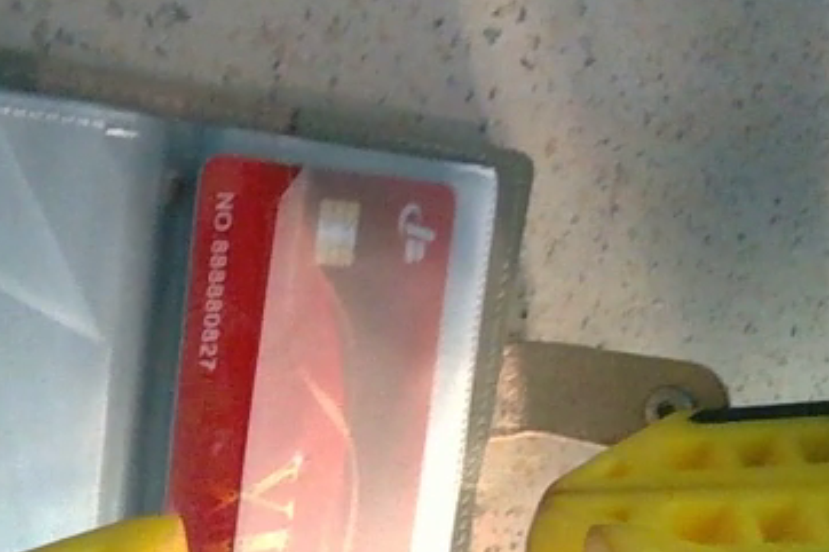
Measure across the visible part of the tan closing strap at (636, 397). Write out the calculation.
Actual span ≈ 4.6 cm
Edges: (500, 387), (722, 404)
Span in pixels = sqrt((722 - 500)^2 + (404 - 387)^2) = 223 px
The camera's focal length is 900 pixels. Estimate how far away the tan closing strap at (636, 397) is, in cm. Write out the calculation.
Depth = focal length * actual span / span in pixels = 900 * 4.6 / 223 = 18.6 cm
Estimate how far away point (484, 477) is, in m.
0.196
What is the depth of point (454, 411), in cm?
17.6
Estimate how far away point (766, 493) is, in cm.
14.8
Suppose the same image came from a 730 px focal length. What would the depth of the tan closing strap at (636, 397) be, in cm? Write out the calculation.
Depth = focal length * actual span / span in pixels = 730 * 4.6 / 223 = 15.1 cm
